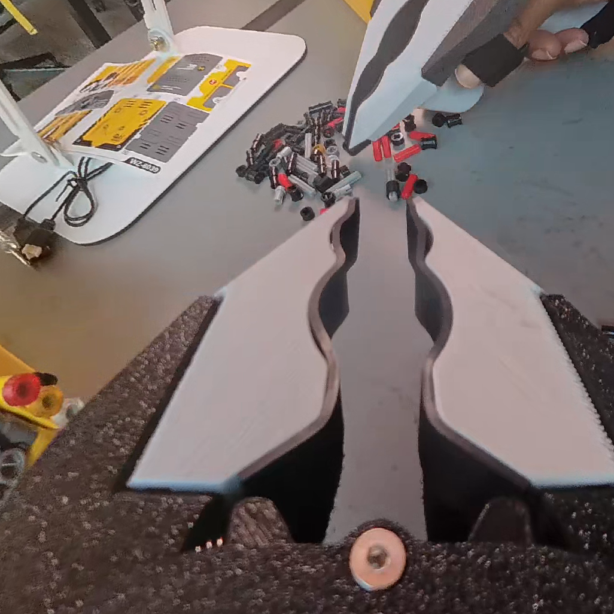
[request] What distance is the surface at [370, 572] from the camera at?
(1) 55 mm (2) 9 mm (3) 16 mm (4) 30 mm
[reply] 1
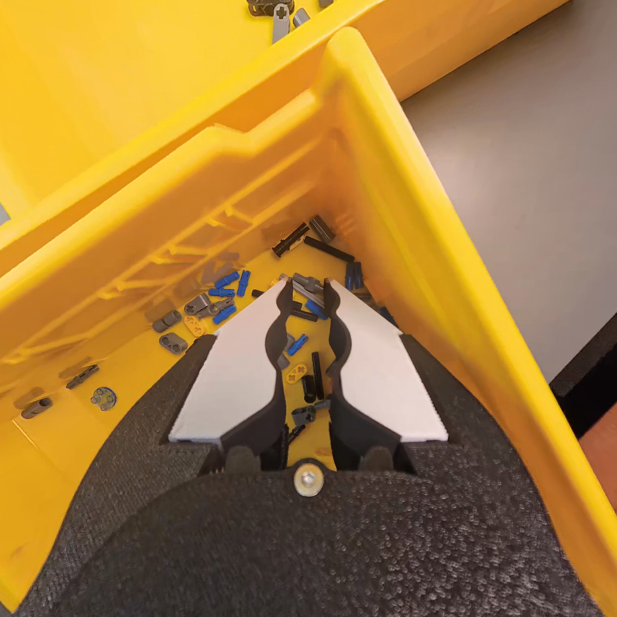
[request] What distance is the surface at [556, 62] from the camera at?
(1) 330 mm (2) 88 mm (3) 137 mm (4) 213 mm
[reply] 3
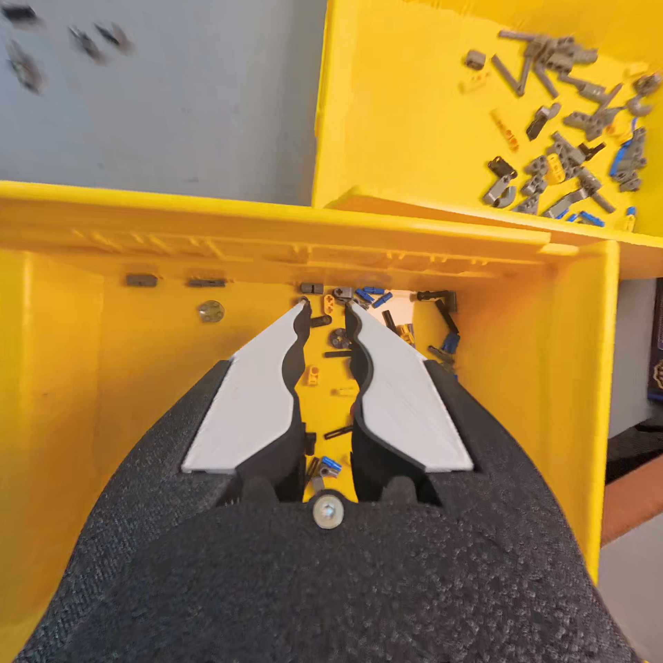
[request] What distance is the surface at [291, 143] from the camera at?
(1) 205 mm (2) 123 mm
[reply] 1
